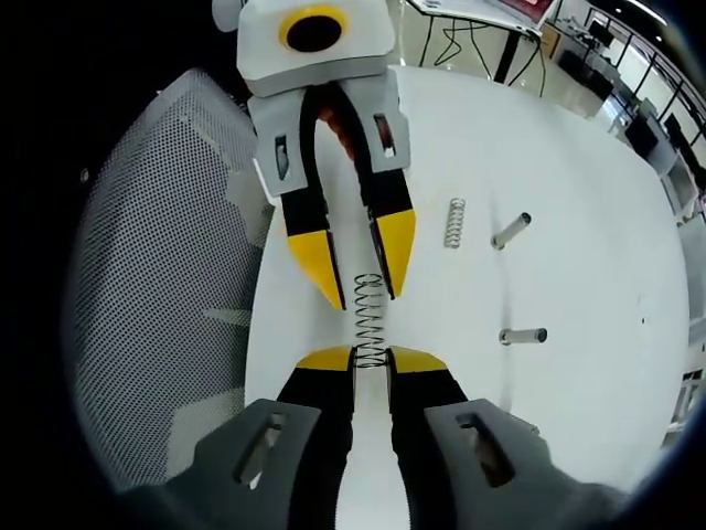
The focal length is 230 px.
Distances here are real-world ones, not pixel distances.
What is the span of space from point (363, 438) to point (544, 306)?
22.1 cm

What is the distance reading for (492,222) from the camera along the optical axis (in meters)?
0.228

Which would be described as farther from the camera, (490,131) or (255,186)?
(490,131)

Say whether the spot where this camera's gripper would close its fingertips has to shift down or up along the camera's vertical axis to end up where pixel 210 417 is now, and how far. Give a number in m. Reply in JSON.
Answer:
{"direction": "down", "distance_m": 0.099}

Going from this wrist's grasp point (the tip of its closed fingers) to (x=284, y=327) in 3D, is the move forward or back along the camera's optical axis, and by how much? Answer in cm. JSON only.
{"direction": "forward", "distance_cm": 7.0}

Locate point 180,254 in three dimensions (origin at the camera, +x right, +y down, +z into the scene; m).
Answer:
(-0.157, 0.000, 0.159)

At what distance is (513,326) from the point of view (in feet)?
0.608

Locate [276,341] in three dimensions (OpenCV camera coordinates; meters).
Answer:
(-0.077, 0.078, 0.191)

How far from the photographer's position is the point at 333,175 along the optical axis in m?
0.256

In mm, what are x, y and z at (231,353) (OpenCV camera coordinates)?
(-136, 103, 201)

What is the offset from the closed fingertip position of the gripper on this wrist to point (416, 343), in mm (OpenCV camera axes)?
(43, 14, 61)

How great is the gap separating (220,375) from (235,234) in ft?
0.485

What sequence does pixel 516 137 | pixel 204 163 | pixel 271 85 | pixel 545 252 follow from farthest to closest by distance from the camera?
pixel 516 137 > pixel 545 252 > pixel 204 163 > pixel 271 85

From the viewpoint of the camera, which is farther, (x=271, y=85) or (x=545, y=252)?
(x=545, y=252)

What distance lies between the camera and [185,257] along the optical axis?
16.4 centimetres

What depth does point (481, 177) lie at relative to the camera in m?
0.251

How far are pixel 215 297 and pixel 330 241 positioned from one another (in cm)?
15.4

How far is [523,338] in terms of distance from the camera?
5.91 inches

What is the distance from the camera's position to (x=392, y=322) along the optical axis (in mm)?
194

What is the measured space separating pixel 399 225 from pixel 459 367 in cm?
14.4

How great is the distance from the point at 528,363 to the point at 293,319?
233 millimetres

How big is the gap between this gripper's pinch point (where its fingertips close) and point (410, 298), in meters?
0.089

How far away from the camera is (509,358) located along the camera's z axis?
17.4 centimetres

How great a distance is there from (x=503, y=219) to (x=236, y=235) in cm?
29.1

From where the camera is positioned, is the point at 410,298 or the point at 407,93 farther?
the point at 407,93

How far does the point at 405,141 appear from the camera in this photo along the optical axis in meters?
0.109

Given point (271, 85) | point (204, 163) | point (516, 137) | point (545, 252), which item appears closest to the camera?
point (271, 85)
